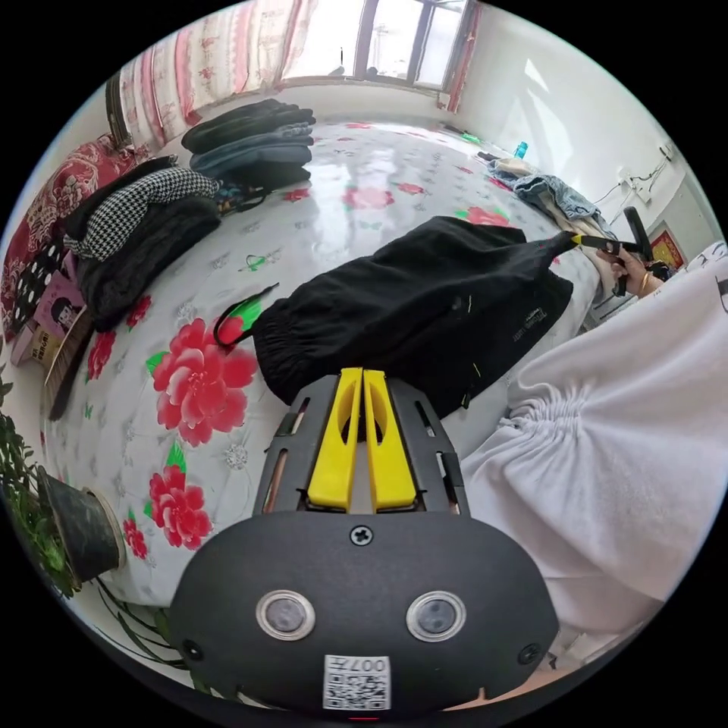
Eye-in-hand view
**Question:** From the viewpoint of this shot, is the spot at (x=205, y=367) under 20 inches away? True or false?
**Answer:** true

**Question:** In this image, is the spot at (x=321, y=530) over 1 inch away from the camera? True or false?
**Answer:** true

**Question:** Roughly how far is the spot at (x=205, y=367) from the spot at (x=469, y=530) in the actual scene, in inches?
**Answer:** Straight line: 15.8 inches.

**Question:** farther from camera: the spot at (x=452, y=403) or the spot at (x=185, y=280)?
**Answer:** Farther: the spot at (x=185, y=280)

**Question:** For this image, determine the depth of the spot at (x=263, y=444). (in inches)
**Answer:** I'd estimate 10.8 inches.

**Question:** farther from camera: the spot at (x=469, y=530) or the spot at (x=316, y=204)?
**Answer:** Probably the spot at (x=316, y=204).

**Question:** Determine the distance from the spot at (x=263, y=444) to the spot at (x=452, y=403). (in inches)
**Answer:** Straight line: 11.1 inches.

